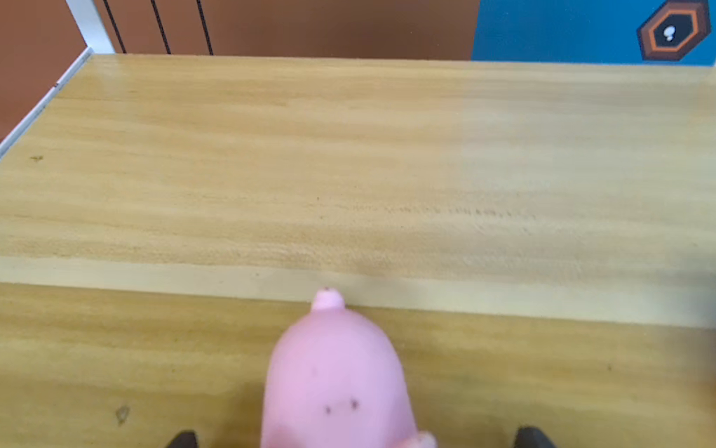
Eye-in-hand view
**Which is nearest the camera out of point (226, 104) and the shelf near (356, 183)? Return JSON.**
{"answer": "shelf near (356, 183)"}

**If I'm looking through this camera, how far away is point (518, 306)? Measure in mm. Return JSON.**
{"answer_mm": 128}

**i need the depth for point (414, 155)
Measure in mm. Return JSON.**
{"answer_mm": 166}

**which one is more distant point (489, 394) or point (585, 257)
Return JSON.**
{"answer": "point (585, 257)"}

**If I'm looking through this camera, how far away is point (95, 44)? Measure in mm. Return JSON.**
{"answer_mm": 215}

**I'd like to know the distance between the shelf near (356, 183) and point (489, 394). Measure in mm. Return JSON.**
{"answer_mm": 73}

